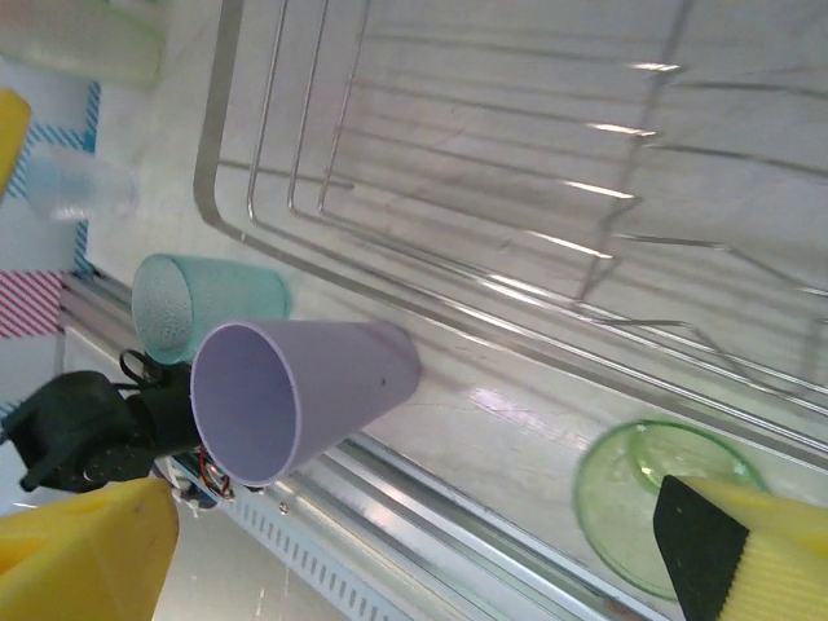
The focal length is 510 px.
how far is the teal cup seen at [185, 296] off the gripper centerline, left or right?
1) right by 0.148 metres 2) left by 0.148 metres
Answer: 2
What forward distance along the gripper's axis separates the fingertips from the teal cup seen at [185, 296]?
1) 0.454 metres 2) 0.234 metres
Answer: 2
